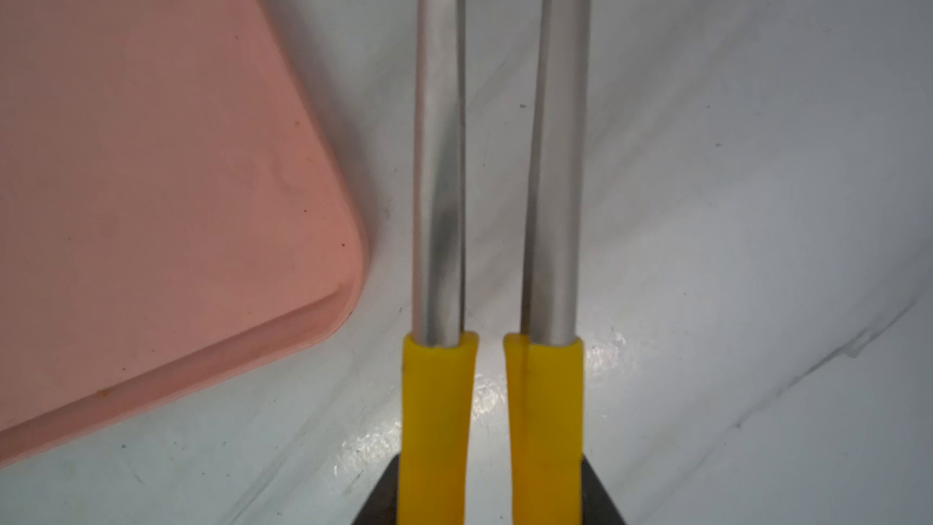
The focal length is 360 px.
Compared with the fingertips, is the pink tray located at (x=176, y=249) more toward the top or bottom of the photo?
top
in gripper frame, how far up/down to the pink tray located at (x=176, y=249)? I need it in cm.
up by 3.3
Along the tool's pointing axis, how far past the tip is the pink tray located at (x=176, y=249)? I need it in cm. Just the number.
5.9
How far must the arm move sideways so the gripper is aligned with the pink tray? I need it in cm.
left by 11.7
